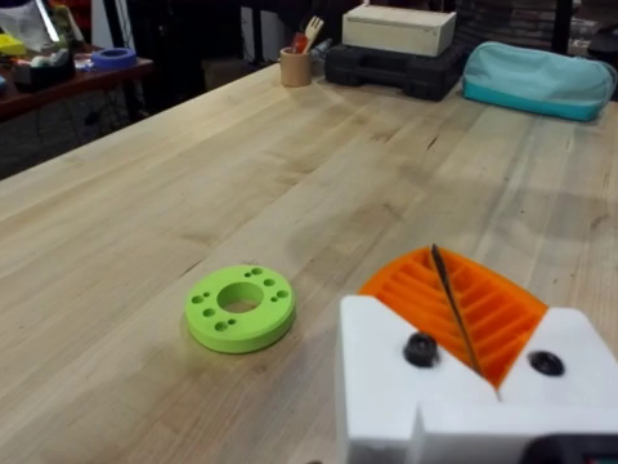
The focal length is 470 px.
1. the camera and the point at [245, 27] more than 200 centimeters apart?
Yes.
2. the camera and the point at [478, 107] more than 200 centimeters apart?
No.
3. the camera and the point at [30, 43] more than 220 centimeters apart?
No.
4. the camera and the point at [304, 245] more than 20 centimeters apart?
Yes.
